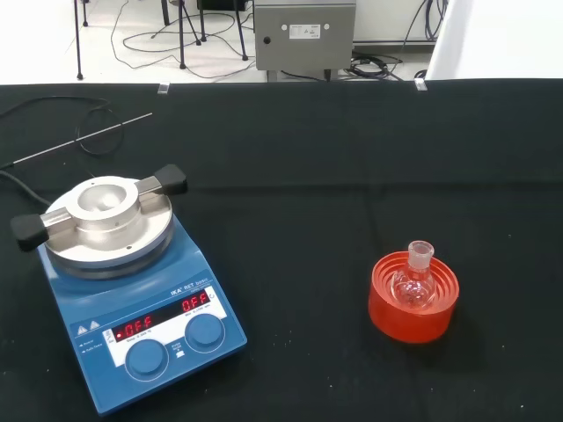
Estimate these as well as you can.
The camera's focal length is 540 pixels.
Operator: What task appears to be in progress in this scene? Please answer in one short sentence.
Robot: A laboratory setup appears to be prepared for moving a glass vessel to a heating device.
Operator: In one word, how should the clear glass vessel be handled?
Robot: Gently
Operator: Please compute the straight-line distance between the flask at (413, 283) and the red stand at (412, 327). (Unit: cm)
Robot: About 4.7cm, straight-line.
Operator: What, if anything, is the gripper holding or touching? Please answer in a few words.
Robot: Nothing; no gripper is visible.
